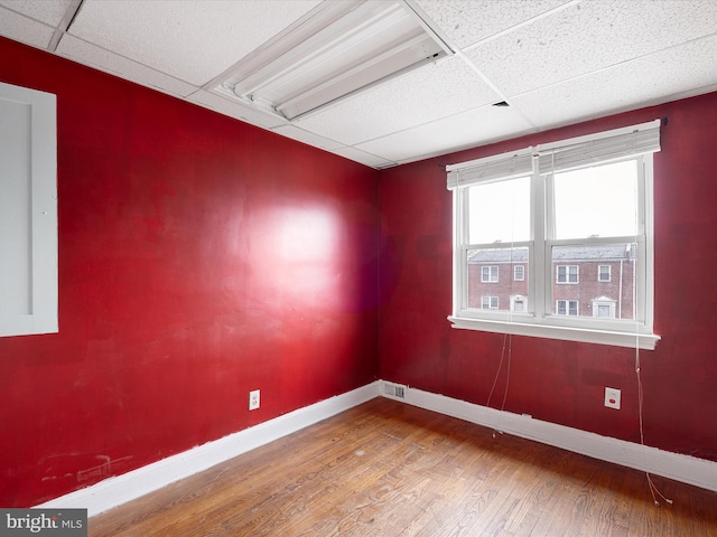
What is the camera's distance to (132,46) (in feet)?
5.60

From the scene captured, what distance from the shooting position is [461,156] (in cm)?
318

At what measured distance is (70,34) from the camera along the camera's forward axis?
162cm

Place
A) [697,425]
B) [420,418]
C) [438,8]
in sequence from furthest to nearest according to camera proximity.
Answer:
[420,418] → [697,425] → [438,8]

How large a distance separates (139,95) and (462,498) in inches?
121

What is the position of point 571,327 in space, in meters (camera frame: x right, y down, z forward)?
(1.63, 0.45, 2.64)

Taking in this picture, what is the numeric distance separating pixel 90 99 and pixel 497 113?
8.24 ft

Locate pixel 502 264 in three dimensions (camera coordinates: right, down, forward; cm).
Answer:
(125, -3, 301)

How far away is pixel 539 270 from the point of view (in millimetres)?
2791

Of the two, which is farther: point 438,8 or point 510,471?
point 510,471

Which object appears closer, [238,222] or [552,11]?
[552,11]

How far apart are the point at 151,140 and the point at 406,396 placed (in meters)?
3.08

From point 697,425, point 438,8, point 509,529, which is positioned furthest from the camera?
point 697,425

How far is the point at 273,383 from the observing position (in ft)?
9.09

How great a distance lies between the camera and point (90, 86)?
189cm

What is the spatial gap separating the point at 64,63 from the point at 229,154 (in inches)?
37.2

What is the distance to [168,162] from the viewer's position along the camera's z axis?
7.18 ft

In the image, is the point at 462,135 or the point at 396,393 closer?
the point at 462,135

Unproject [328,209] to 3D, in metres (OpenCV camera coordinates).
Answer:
(-0.28, -0.55, 3.24)

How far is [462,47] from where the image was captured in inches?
66.3

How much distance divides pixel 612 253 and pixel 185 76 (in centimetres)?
304

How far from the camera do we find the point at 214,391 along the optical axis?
7.89 feet

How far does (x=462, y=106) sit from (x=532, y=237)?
1234mm
